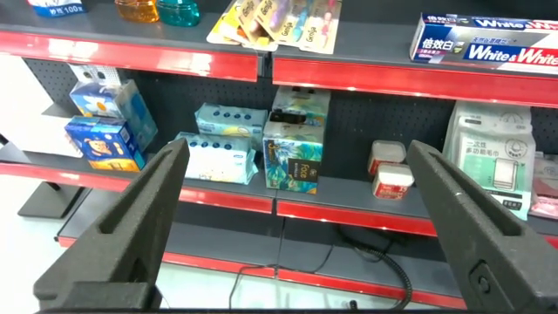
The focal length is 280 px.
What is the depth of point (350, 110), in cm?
78.3
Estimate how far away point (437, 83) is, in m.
0.420
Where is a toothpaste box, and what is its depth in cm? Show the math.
Position in the image: (479, 42)
Edge pixels: (483, 67), (487, 18)
Span in the image = √((487 − 483)² + (67 − 18)²) = 49 px
Real span ≈ 6.5 cm
Depth = focal length × real span ÷ span in the image = 280 × 6.5 ÷ 49 = 37.1 cm
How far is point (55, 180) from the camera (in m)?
0.795
